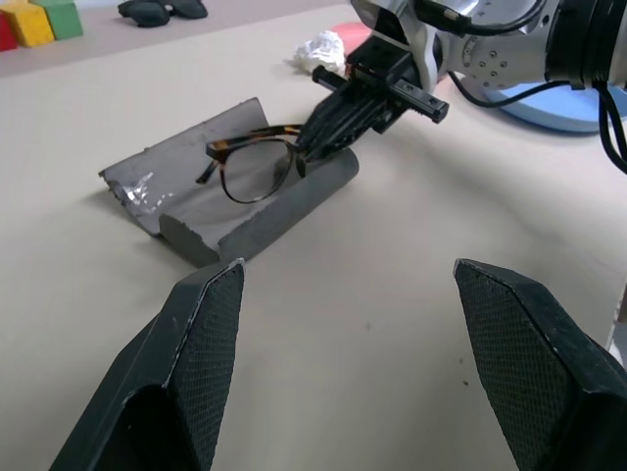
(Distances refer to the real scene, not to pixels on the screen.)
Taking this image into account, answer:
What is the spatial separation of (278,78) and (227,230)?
0.300 metres

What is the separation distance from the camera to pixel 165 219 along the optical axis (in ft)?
0.779

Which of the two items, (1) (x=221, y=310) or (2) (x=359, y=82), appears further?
(2) (x=359, y=82)

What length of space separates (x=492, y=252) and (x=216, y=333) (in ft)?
0.828

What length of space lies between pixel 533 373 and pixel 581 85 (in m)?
0.284

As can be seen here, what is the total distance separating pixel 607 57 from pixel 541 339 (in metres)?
0.269

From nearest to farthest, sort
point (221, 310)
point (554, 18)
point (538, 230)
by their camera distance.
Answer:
point (221, 310)
point (554, 18)
point (538, 230)

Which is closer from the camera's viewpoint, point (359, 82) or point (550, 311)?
point (550, 311)

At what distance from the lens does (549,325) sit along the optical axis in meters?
0.067

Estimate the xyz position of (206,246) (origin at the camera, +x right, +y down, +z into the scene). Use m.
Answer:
(-0.063, 0.004, 0.225)

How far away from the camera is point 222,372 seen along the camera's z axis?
0.080m

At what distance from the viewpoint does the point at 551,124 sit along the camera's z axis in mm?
429

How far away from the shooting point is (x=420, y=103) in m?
0.259

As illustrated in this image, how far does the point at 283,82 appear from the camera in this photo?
0.466 metres

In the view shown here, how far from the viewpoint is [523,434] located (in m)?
0.070

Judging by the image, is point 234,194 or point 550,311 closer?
point 550,311

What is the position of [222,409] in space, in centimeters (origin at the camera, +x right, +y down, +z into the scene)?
(-1.9, 3.5, 8.0)

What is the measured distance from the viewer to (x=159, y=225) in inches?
9.61

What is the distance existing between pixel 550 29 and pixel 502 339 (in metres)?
0.267

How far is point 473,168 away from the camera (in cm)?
36.2

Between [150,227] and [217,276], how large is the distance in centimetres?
20.1

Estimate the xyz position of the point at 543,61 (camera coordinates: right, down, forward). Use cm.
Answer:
(16.1, -12.7, 26.8)

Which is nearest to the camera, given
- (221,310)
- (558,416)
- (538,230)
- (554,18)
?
(558,416)
